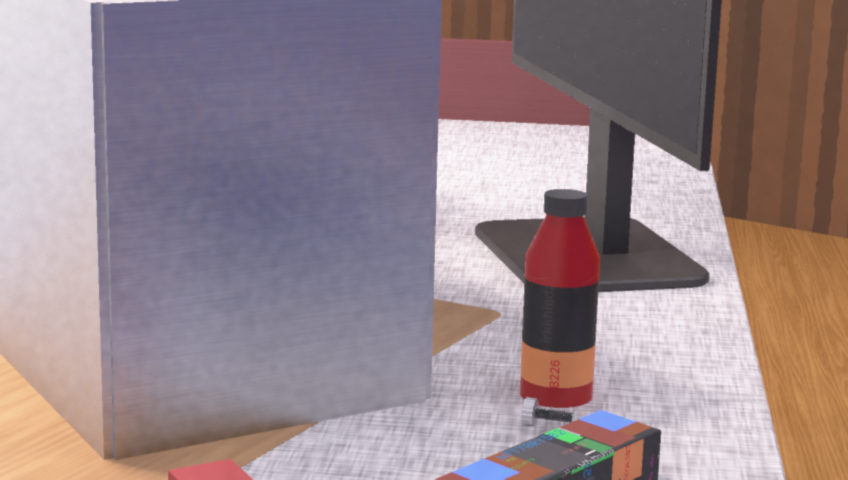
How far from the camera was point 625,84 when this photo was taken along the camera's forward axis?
4.564ft

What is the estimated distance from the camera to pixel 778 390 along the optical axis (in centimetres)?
343.5

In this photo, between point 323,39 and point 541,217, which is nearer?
point 323,39

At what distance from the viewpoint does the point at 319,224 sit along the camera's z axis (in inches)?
42.19

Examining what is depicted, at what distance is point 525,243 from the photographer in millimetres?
1526

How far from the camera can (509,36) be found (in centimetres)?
516.4

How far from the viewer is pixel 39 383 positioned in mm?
1143

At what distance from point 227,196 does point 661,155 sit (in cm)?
102.1

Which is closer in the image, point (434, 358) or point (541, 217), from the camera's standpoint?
point (434, 358)

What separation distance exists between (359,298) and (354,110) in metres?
0.130

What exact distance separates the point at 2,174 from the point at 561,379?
0.423 meters

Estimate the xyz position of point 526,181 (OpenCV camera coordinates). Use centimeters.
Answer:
(11.4, -6.5, 181.5)

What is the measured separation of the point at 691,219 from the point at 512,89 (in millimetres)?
517

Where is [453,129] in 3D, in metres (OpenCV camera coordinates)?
(0.038, -0.141, 2.086)

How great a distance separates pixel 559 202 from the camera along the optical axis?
111.8 centimetres

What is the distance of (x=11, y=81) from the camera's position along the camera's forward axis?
1.117 meters

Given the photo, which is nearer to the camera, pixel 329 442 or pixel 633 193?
pixel 329 442
